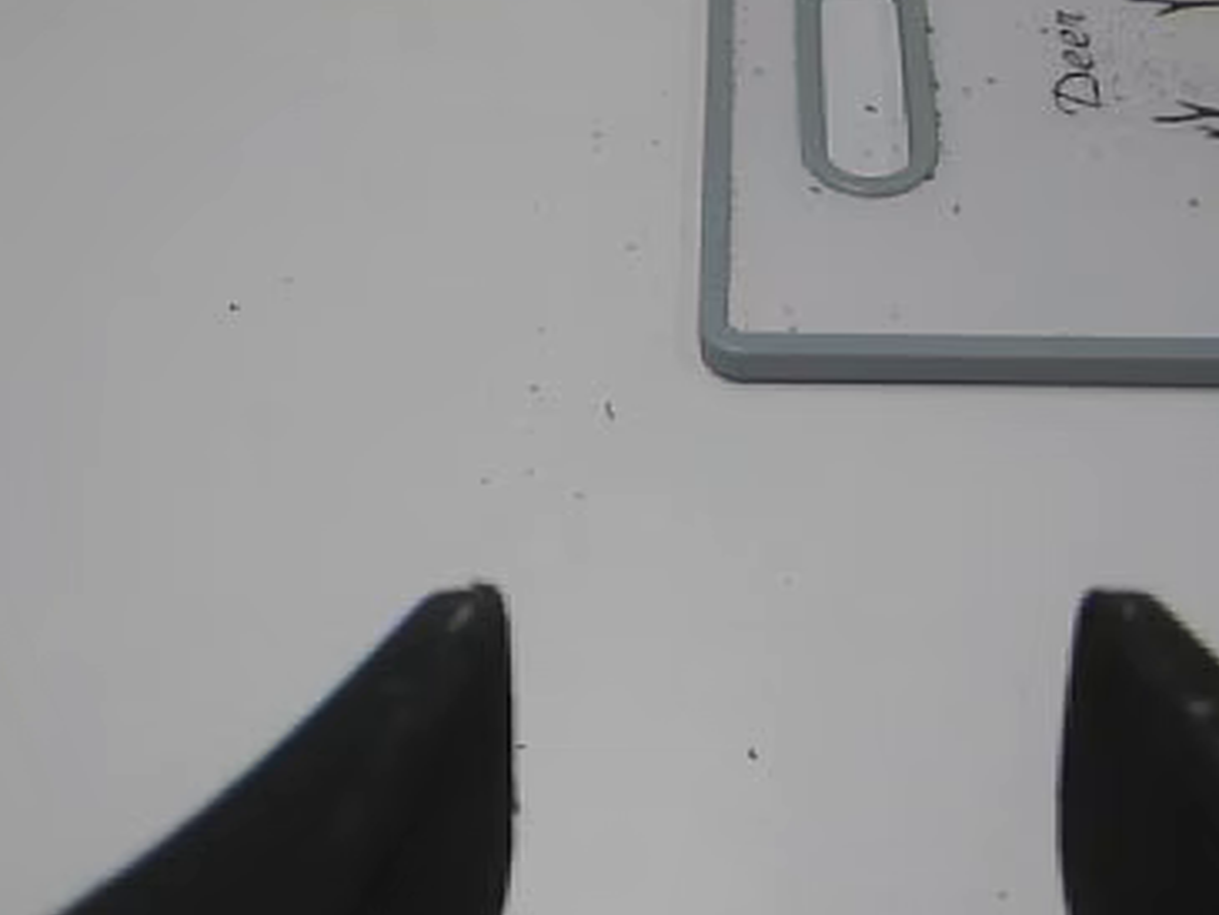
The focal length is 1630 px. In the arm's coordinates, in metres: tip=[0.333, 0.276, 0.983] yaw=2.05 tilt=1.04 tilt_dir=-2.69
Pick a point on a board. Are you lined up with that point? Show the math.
Board: pixel (1016, 245)
Going straight down, the gripper lands: below the image
Offset right in the image ≈ 0.079 m
Offset up in the image ≈ 0.239 m
Image right, in the arm's axes = (cos(yaw), sin(yaw)) = (cos(2.05), sin(2.05)) = (-0.461, 0.887)
Image up, in the arm's axes = (-sin(yaw), cos(yaw)) = (-0.887, -0.461)
Move = offset right · image right + offset up · image up = 0.079 · (-0.461, 0.887) + 0.239 · (-0.887, -0.461) = (-0.248, -0.040) m
New position = tip + move = (0.333, 0.276) + (-0.248, -0.040) = (0.085, 0.236) m
Distance to move = √((-0.248)² + (-0.040)²) = 0.251 m
Lined up (within 0.02 m)? 0.251 ≥ 0.02, so no
